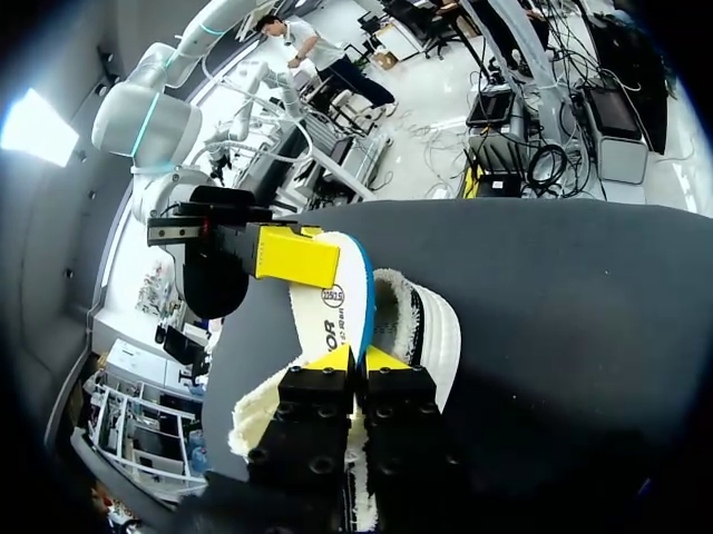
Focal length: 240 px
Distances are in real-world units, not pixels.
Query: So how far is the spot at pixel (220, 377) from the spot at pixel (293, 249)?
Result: 529 millimetres
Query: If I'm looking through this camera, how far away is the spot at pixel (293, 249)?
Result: 113 millimetres
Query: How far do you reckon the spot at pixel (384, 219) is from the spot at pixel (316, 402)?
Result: 193 millimetres
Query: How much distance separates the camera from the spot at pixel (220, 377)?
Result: 444 millimetres
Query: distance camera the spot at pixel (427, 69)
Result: 2099 millimetres
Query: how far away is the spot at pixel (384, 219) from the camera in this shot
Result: 238 millimetres
